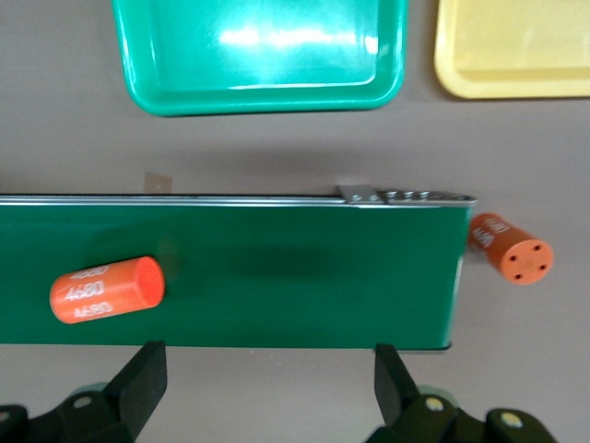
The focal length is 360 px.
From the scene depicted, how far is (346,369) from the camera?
1.477 ft

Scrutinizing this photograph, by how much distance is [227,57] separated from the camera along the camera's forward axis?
0.34 meters

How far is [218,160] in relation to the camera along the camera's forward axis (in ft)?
1.21

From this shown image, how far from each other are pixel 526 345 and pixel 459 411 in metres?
0.41

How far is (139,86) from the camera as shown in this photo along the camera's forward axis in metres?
0.33

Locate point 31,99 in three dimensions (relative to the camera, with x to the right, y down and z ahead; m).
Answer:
(-0.264, -0.123, 0.351)

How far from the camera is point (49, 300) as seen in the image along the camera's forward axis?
0.34 m

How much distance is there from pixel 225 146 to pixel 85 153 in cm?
14.8

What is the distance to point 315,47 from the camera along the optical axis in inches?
13.03

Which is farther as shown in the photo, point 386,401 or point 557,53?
point 557,53

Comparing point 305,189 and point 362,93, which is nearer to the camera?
point 362,93

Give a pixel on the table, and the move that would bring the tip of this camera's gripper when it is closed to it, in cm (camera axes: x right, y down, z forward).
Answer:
(516, 328), offset (27.5, 6.7, 26.2)

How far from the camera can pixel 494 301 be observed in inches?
16.30

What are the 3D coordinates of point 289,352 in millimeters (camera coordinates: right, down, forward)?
(-10, 161, 444)

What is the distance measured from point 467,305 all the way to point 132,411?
39.4 centimetres

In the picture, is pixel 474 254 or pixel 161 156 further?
pixel 474 254

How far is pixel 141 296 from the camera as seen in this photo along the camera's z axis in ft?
1.00

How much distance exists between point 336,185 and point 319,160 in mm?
33
